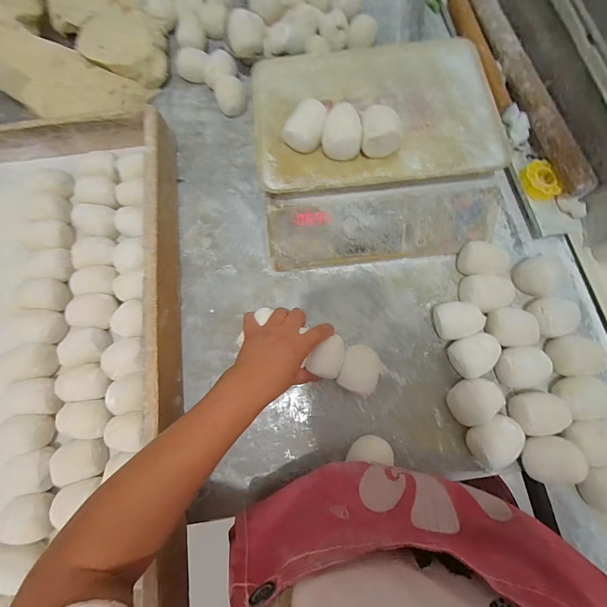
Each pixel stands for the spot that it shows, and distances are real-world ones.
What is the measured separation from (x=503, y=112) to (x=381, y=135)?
1.017 ft

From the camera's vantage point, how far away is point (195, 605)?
0.38m

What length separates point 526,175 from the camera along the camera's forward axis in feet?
1.59

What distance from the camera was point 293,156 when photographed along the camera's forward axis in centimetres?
42.7

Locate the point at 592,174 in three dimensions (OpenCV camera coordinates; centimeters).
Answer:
(40.8, -18.2, 43.9)

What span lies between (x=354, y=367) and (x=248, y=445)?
178 mm

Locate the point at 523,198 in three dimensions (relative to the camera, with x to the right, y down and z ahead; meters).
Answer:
(0.345, -0.165, 0.487)

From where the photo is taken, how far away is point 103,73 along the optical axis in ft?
1.75

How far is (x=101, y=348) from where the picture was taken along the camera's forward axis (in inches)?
16.72

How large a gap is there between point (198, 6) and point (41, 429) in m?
0.77

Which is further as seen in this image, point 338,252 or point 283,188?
point 338,252

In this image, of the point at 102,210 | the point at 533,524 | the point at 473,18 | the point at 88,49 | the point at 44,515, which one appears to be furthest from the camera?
the point at 473,18

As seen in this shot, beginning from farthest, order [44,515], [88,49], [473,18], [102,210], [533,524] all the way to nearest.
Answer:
[473,18] → [88,49] → [102,210] → [44,515] → [533,524]

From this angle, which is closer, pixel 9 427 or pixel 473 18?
pixel 9 427

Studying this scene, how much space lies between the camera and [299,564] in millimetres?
230

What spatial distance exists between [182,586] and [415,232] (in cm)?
54.2

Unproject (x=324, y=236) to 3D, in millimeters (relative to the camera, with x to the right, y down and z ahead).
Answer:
(31, -97, 456)

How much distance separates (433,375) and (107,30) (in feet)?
2.58

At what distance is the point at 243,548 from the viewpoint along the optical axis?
276 millimetres

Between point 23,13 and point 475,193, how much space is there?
923 mm

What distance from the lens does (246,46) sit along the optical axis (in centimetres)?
53.6

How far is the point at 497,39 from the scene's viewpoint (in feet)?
1.80

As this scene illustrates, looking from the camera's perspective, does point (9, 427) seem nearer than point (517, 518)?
No
